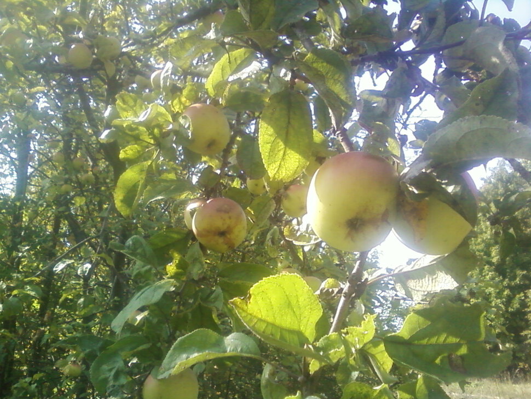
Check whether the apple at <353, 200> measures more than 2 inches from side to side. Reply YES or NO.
YES
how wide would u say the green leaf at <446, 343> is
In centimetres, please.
5.2 centimetres
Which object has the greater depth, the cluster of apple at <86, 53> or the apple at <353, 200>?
the cluster of apple
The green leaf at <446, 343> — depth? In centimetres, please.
38.7 centimetres
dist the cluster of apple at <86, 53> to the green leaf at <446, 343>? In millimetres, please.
1071 millimetres
